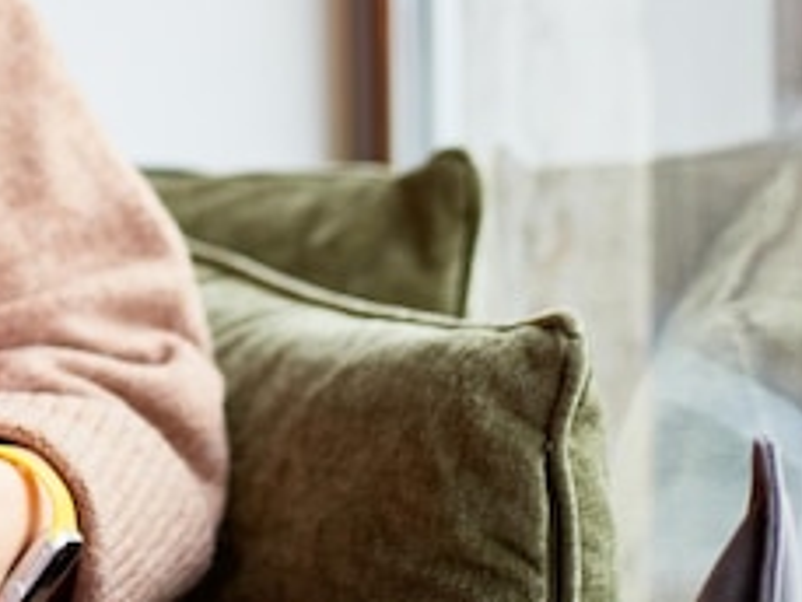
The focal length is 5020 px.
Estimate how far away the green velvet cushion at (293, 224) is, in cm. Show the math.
Endpoints: (157, 194), (479, 173)
Actual size: about 13.3 cm
Size in pixels = sqrt((479 - 157)^2 + (194 - 173)^2) = 323 px
Distance from the camera = focal length * actual size / size in pixels = 5020 * 13.3 / 323 = 206.7 cm
